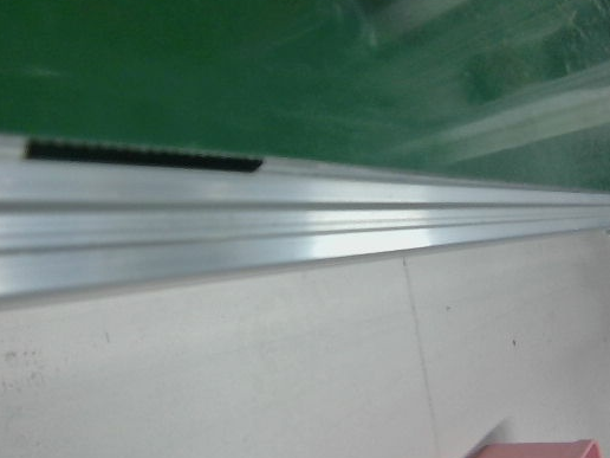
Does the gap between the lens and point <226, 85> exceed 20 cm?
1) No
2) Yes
1
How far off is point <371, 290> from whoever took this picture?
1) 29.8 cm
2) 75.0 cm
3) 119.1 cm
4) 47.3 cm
4
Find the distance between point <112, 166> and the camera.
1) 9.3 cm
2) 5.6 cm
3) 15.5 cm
1
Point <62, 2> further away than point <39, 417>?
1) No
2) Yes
1
